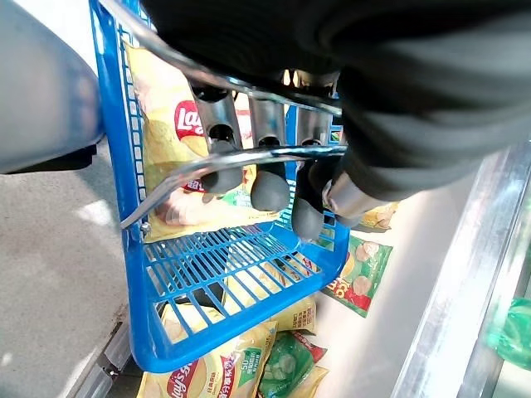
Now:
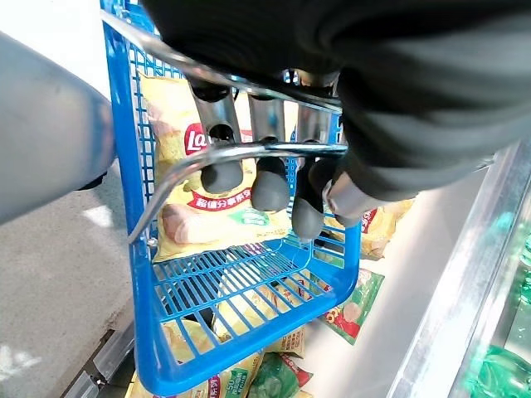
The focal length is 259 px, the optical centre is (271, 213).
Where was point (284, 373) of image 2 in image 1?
[297, 350]
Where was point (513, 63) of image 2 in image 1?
on the gripper
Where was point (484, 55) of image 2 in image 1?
on the gripper
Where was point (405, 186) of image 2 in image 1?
on the gripper
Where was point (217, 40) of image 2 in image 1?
on the gripper
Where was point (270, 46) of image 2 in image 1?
on the gripper
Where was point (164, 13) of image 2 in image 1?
on the gripper
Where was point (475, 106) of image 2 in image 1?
on the gripper
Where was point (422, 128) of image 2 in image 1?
on the gripper
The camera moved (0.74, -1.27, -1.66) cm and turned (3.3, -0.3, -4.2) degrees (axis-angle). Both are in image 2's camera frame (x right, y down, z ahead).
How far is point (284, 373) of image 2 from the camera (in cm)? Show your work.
Same point in image 1: (297, 350)
Lens distortion: small
Corrected for the turn = (297, 350) rotated by (-3.3, 0.3, 4.2) degrees = (288, 371)
Shift in x = 288 - 284 = 4 px, too small to triangulate
Depth ≈ 54.0 cm
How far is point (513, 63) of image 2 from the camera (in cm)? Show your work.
Same point in image 1: it moves with the camera, so can't triangulate
Depth ≈ 4.0 cm
